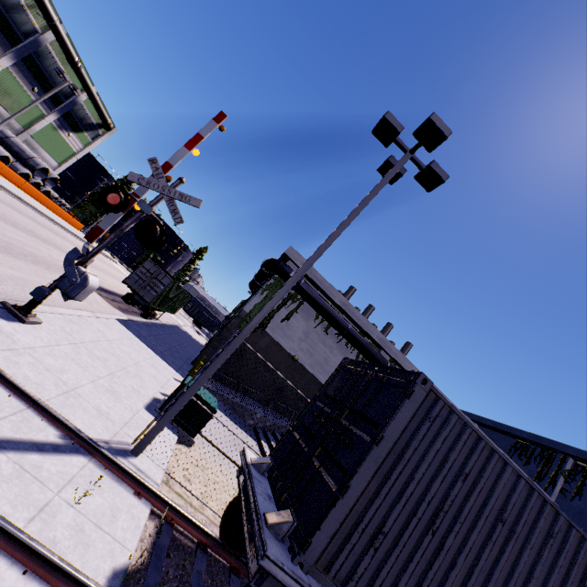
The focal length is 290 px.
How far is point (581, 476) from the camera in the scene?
24859 millimetres

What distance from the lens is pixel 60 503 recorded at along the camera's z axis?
360cm

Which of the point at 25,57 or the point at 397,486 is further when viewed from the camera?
the point at 25,57

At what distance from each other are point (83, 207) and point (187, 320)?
31395 mm

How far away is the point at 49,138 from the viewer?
127 ft

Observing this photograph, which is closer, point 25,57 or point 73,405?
point 73,405

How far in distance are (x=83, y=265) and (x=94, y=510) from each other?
5645 mm

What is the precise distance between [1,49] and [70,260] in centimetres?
3797

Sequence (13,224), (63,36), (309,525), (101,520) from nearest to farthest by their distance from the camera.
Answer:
(309,525)
(101,520)
(13,224)
(63,36)

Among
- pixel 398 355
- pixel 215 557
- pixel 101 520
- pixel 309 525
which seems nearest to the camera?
pixel 309 525

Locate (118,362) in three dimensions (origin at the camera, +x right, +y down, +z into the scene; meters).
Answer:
(-5.52, 2.19, 9.27)

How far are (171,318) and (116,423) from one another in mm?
36600

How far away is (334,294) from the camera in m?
21.8

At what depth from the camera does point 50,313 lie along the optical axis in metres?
8.45

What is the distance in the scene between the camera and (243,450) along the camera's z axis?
5.67 metres

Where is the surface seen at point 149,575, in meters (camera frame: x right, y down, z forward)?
(-1.87, 3.66, 3.81)

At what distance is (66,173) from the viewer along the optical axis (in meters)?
60.7

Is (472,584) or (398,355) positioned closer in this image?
(472,584)

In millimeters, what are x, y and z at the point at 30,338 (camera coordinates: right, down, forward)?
(-5722, 989, 6391)

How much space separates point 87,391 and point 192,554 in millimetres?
3878

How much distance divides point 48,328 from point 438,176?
11.0m

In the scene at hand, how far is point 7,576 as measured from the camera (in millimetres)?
2613

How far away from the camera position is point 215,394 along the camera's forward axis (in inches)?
655
